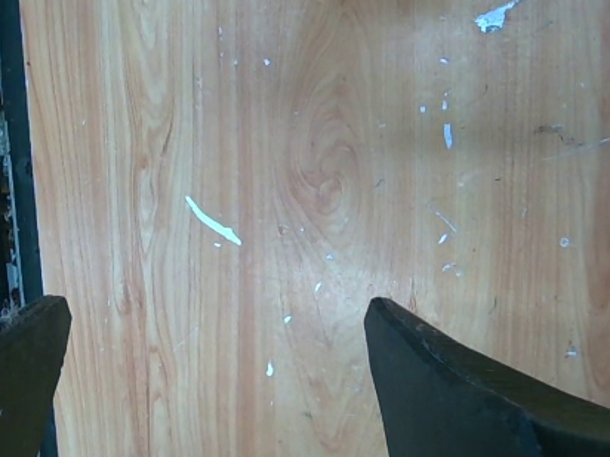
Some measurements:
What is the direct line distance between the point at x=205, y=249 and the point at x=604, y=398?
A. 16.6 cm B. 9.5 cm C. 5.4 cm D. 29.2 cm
A
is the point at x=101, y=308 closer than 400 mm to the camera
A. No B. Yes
B
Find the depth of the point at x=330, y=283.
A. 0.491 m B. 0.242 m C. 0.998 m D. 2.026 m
B
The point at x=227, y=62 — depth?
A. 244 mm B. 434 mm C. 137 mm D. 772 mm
A
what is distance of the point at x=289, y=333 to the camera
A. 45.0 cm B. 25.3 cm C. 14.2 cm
B
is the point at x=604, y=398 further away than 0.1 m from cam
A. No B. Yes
B
